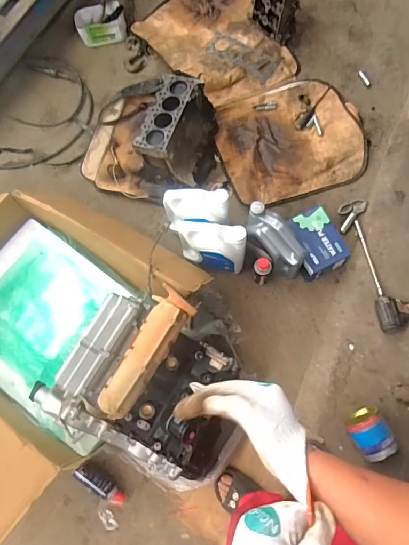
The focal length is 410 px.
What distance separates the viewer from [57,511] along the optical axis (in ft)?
4.463

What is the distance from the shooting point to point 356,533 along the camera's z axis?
0.396 metres

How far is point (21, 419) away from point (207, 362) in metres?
0.560

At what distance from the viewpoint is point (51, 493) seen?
1.375m

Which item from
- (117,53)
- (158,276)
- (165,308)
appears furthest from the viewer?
(117,53)

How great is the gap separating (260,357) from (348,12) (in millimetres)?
1591

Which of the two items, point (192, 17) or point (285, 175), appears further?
point (192, 17)

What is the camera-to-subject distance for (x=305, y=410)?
131.5cm

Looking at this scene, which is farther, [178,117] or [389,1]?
[389,1]

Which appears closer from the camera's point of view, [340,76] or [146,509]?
[146,509]

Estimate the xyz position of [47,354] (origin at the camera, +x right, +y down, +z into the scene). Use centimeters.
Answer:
(-53.9, 28.2, 139.6)

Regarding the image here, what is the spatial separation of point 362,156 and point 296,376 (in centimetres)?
89.8

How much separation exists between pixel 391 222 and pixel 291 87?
70.3cm

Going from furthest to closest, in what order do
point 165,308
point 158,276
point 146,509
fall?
point 146,509 → point 158,276 → point 165,308

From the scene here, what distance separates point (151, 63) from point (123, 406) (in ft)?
4.788

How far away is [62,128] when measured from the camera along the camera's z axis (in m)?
1.712

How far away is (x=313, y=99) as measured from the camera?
168.5 centimetres

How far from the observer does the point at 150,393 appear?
1.163 meters

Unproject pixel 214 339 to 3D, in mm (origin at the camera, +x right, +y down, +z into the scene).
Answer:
(33, 228, 1373)

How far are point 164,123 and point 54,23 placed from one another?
2.681ft

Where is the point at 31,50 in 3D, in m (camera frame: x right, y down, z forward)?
(-0.741, -0.951, 1.742)

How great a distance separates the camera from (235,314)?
147.8 centimetres

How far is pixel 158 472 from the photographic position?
1155 millimetres
